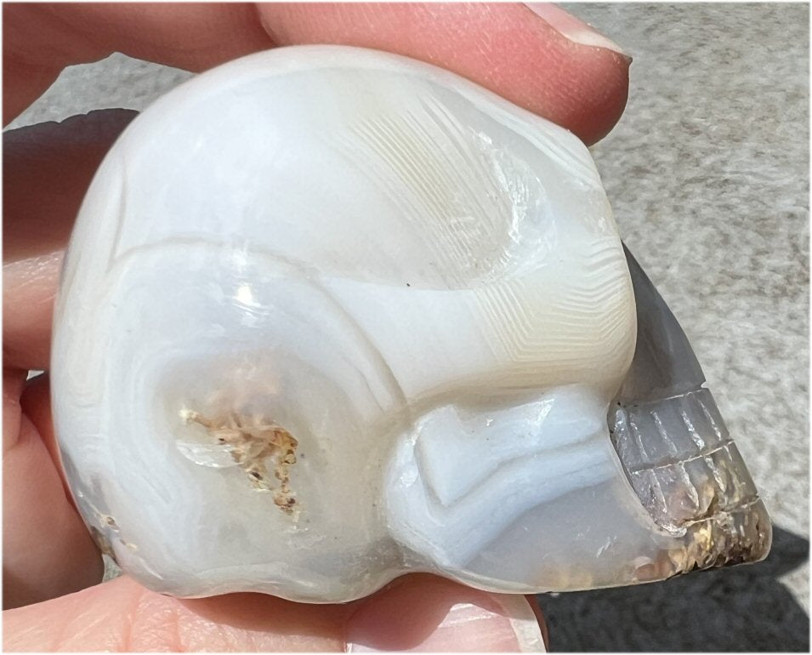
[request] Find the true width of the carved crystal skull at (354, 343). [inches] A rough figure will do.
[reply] Approx. 2 in
